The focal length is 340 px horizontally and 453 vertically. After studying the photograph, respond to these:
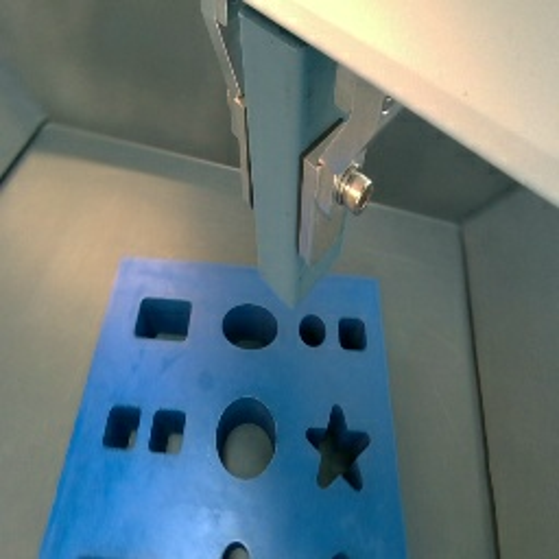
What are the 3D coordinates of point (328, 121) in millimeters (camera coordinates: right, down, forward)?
(19, -42, 119)

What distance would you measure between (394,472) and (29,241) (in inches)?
15.53

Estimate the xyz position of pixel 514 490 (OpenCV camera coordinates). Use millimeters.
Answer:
(188, 124, 263)

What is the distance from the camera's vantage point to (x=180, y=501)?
22.3 centimetres

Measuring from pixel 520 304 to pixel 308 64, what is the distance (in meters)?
0.312

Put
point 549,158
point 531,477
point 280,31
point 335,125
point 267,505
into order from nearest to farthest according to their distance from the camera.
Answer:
1. point 549,158
2. point 280,31
3. point 335,125
4. point 267,505
5. point 531,477

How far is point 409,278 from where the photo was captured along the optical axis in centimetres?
36.7

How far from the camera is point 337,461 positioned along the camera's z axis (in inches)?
10.82

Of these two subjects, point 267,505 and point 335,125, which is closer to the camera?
point 335,125

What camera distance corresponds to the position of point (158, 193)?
40.2cm

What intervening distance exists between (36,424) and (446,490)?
348mm

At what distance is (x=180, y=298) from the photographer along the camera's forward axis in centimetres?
28.7

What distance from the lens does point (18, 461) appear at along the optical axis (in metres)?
0.275

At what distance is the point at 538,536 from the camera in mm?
244

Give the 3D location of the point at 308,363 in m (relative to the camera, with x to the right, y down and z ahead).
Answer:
(0.028, 0.050, 0.268)

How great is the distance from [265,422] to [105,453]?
0.381 feet

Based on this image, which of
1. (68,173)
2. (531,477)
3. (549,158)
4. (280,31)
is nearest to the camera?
(549,158)

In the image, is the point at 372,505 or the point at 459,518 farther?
the point at 459,518

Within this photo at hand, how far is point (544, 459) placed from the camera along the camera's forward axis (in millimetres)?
257

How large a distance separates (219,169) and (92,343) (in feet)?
0.684

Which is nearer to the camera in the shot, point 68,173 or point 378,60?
point 378,60

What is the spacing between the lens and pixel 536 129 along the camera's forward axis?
0.061 metres

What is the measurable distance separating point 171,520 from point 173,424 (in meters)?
0.058
